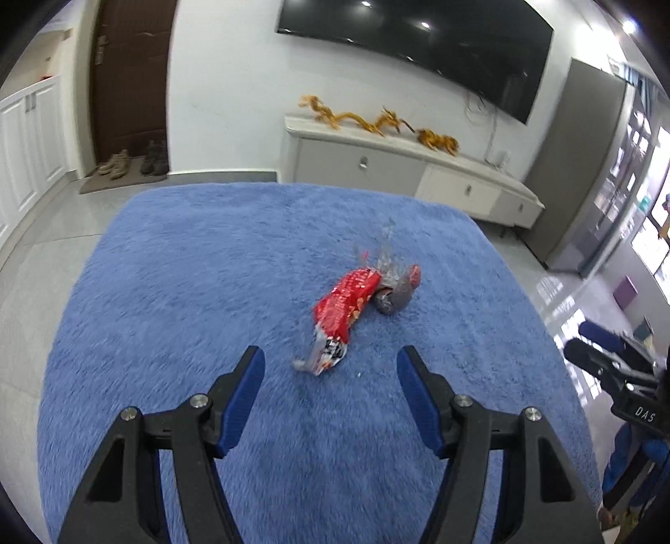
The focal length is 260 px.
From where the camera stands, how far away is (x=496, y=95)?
955mm

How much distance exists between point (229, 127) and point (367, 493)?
1.344 meters

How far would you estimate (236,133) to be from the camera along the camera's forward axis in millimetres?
1036

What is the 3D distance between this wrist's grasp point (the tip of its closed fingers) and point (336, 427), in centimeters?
7.0

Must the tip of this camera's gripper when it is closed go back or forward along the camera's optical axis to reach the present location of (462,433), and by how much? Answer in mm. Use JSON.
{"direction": "back", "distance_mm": 71}

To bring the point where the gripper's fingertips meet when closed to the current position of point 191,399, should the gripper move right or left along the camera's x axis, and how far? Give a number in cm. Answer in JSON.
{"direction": "left", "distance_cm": 4.7}

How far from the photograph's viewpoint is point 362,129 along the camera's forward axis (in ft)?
3.360

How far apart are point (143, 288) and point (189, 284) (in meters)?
0.048

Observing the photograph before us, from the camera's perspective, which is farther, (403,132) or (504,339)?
(403,132)

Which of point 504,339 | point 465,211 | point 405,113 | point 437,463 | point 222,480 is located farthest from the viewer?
point 465,211

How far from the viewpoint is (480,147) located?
130.3 centimetres

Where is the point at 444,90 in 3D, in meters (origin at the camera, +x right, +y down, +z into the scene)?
(0.614, -1.039, 1.005)

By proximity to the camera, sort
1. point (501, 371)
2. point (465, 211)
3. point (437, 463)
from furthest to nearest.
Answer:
point (465, 211), point (501, 371), point (437, 463)

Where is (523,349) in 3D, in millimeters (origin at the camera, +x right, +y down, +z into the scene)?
(228, 80, 235)

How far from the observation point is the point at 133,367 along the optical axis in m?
0.146

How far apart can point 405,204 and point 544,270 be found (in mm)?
1829

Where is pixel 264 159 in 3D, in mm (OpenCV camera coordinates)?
(-338, -627, 1175)

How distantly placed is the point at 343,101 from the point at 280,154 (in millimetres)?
412

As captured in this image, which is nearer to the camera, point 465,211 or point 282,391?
point 282,391

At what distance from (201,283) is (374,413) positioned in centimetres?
18.3

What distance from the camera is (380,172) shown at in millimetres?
1047

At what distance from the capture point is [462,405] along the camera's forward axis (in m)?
0.070

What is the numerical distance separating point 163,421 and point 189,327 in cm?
13.2

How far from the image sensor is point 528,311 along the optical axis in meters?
0.285

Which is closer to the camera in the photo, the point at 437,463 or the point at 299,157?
the point at 437,463

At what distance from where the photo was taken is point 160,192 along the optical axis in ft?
0.981

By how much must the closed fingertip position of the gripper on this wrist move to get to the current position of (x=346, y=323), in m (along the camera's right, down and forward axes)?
(0.012, -0.003, 0.066)
